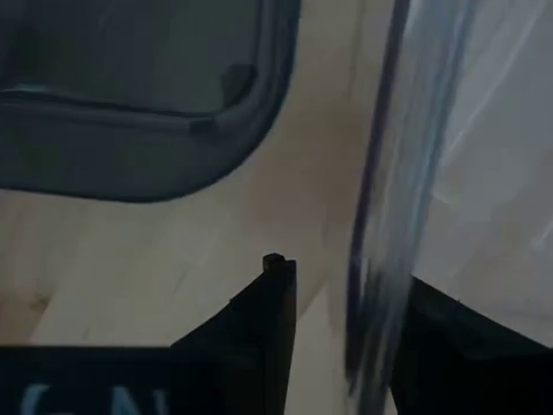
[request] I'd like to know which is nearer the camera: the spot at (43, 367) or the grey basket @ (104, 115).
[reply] The spot at (43, 367)
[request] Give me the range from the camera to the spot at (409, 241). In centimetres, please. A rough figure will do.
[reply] 15 centimetres
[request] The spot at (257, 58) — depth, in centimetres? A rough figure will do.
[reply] 13 centimetres
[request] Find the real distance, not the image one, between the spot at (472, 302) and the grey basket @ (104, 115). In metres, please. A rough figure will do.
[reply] 0.17 metres
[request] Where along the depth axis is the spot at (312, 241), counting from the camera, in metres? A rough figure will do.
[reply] 0.15 metres
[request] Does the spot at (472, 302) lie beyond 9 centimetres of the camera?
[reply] Yes
